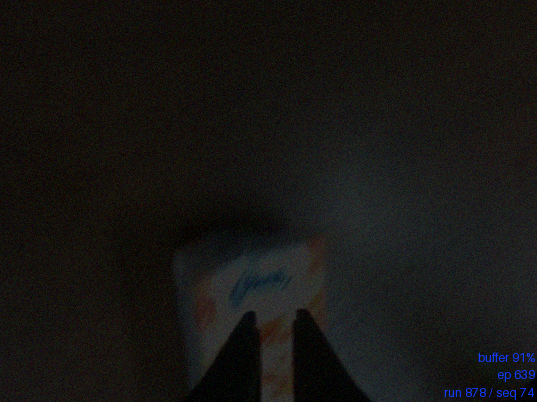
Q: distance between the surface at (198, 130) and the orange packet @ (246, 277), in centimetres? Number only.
5.4

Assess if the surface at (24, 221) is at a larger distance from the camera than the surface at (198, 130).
No

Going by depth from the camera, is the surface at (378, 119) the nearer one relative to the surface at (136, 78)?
No

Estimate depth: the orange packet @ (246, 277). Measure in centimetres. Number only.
12.1

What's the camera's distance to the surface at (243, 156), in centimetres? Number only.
14.0

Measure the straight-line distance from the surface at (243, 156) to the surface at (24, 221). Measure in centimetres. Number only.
7.4

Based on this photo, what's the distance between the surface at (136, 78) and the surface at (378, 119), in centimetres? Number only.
10.7

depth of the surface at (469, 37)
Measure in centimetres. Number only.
18.9

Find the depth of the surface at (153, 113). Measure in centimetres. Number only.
12.2

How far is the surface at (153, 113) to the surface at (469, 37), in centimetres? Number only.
17.0

